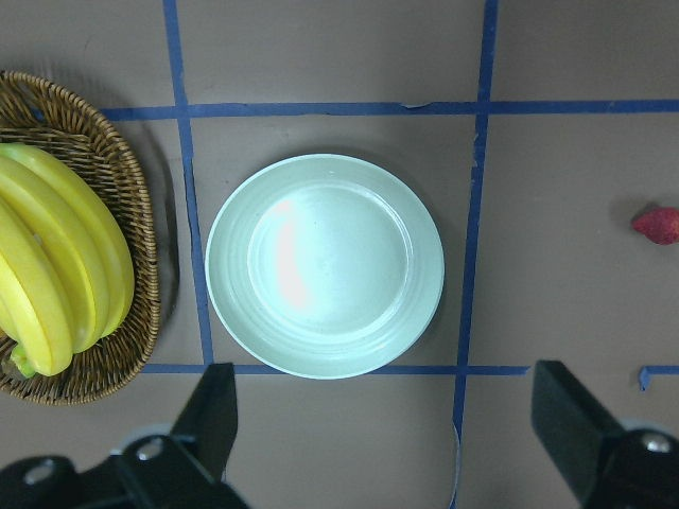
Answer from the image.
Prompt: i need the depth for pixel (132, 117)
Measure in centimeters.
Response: It's roughly 39.6 cm from the lens.

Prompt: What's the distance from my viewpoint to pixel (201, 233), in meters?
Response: It's about 0.426 m away.

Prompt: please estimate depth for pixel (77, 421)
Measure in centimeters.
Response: I'd estimate 49.3 cm.

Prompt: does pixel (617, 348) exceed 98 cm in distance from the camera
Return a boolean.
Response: false

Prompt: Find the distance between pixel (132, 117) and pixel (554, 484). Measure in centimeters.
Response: I'd say 52.8 cm.

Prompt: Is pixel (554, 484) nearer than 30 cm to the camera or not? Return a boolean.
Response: false

